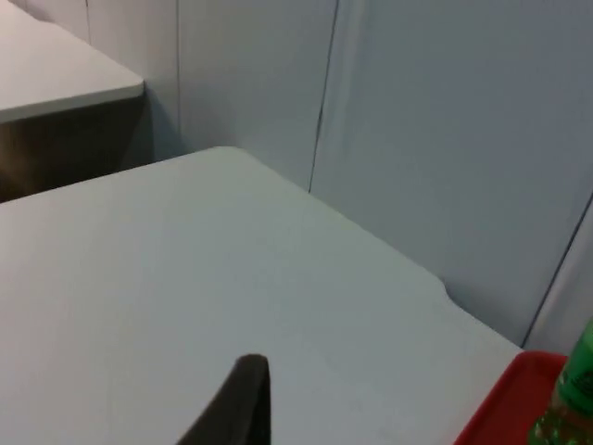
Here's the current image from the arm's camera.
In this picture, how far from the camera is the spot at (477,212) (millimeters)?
699 mm from the camera.

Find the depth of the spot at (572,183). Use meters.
It's about 0.599 m away.

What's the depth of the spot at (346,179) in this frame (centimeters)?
Approximately 85.0 cm.

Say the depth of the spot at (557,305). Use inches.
Maybe 26.0 in.

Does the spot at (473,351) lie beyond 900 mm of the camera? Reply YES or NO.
NO

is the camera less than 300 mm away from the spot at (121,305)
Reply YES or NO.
NO

